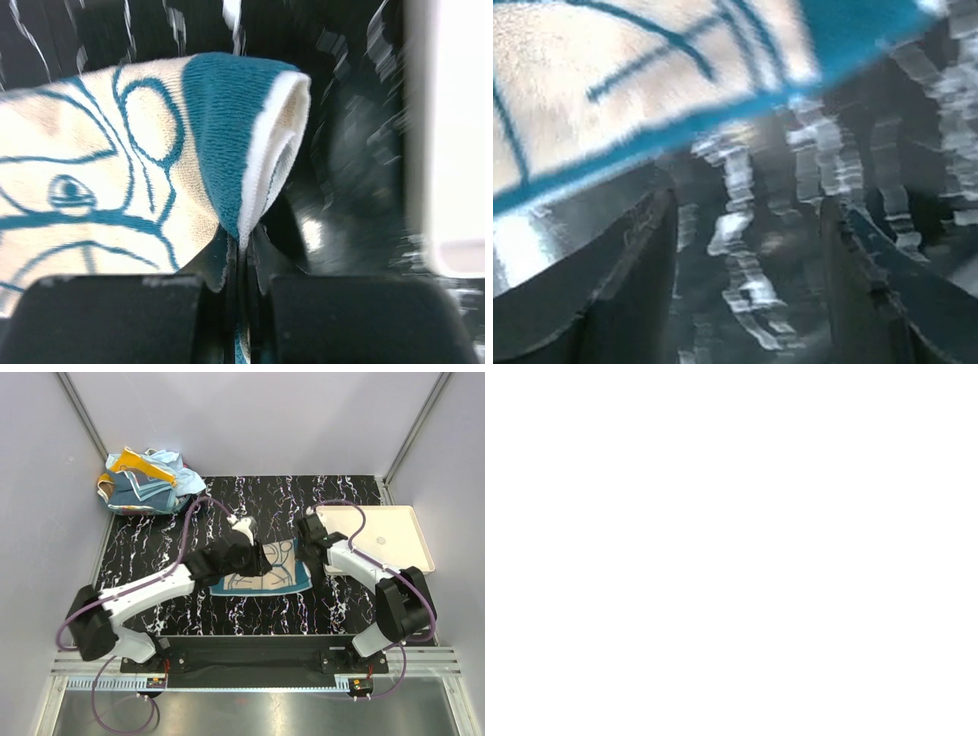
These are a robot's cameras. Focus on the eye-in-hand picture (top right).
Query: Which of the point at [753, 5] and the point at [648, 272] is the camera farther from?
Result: The more distant is the point at [753, 5].
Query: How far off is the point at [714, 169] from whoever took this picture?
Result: 33.1 cm from the camera.
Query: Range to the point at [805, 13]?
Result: It's 27.9 cm away.
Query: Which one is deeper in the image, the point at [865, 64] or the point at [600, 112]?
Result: My answer is the point at [865, 64].
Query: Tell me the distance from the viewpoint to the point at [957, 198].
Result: I'd say 41.7 cm.
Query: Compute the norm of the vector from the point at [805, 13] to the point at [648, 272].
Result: ~19.1 cm
